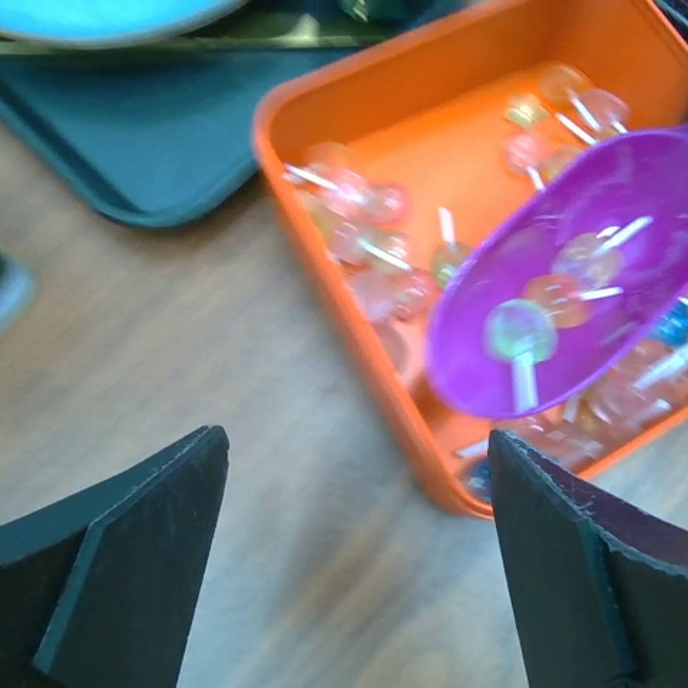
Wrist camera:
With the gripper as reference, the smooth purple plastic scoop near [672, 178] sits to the right.
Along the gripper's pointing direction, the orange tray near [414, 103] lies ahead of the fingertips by 0.190 m.
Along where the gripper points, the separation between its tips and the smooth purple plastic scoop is 0.091 m.
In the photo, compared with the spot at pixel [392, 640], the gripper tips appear higher.
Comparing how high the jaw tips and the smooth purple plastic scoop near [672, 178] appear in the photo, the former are lower.
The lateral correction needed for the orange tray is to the right.
